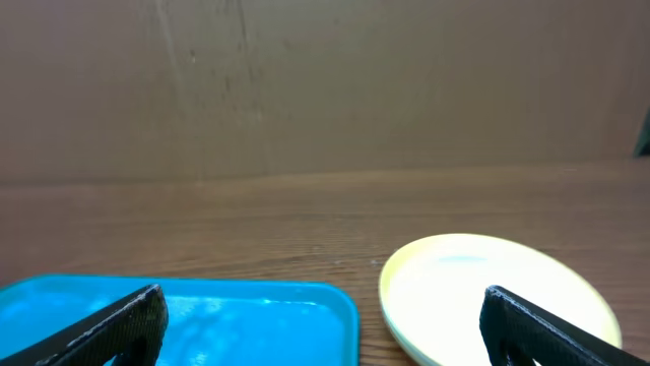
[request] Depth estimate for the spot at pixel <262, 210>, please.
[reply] About 52.1 cm.
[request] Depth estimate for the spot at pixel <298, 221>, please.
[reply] About 48.2 cm.
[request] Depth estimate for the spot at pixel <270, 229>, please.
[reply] About 46.9 cm.
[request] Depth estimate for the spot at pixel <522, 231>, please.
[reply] About 40.9 cm.
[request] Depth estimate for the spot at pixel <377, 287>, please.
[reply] About 34.7 cm.
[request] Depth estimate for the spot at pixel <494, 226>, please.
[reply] About 42.6 cm.
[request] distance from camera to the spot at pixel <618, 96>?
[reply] About 53.6 cm.
